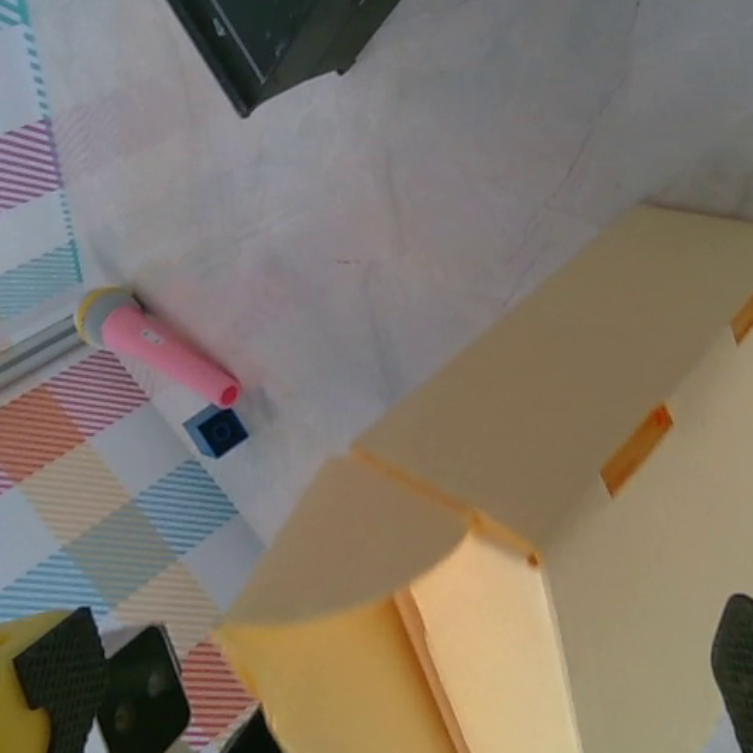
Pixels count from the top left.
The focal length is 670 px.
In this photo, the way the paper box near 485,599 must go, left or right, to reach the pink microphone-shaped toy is left.
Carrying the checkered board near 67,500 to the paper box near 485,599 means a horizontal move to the right in the frame.
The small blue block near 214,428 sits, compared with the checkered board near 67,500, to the right in the photo.
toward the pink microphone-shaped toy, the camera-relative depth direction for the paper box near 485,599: farther
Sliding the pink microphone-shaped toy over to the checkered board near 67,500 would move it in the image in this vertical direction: down.
